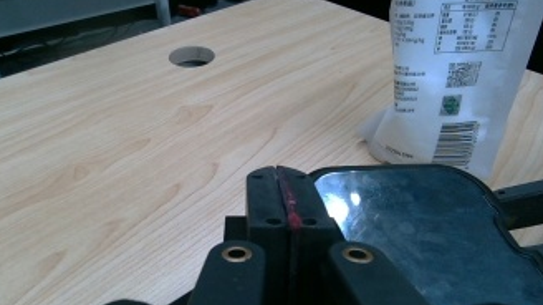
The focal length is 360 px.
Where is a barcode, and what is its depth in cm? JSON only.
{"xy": [457, 133], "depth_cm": 23.1}
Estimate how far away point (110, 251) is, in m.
0.21
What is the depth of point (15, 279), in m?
0.20
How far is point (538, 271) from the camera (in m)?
0.09
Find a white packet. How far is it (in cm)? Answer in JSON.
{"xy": [466, 20], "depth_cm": 20.4}
